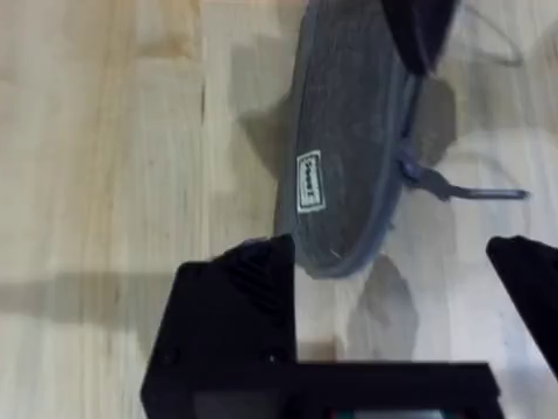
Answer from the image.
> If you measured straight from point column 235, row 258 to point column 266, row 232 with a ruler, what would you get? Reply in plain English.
The distance is about 13.2 cm.
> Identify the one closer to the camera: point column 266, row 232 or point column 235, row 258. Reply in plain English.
Point column 235, row 258 is closer to the camera.
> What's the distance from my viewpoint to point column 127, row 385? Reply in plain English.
Looks like 25.9 cm.
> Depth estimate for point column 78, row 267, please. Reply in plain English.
It's about 26.8 cm away.
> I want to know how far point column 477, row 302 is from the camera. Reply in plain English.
Approximately 32.1 cm.
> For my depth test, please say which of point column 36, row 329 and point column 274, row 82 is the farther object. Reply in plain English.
Point column 274, row 82 is farther.
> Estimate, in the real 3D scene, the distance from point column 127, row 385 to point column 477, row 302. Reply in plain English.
Just about 25.5 cm.
